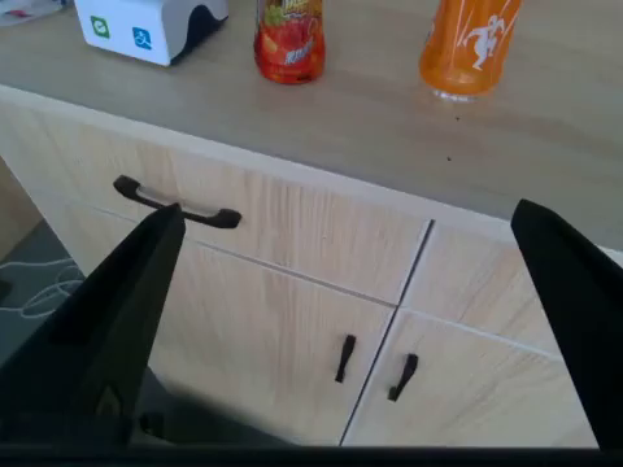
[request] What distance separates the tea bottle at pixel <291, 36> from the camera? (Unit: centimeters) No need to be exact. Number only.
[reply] 34
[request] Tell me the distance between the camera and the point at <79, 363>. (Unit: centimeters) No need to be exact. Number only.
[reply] 7
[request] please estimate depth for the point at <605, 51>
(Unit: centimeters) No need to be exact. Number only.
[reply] 41
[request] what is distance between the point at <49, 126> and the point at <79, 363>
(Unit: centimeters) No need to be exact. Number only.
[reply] 39
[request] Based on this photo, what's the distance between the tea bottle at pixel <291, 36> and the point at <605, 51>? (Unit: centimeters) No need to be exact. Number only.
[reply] 31
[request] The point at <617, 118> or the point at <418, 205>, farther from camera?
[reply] point at <617, 118>
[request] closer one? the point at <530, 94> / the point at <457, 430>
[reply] point at <530, 94>
